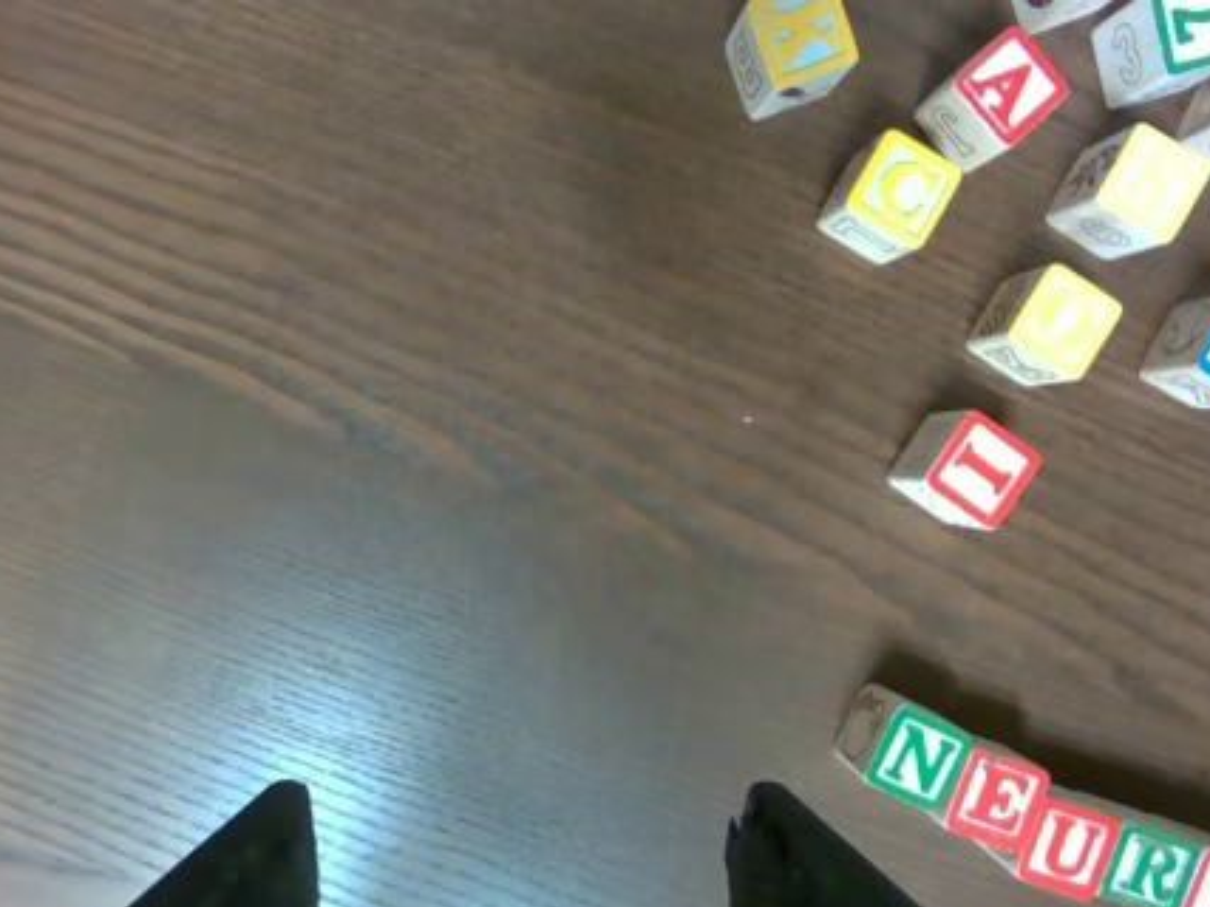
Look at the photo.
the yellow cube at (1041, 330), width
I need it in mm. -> 39 millimetres
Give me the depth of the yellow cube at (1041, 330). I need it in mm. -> 304 millimetres
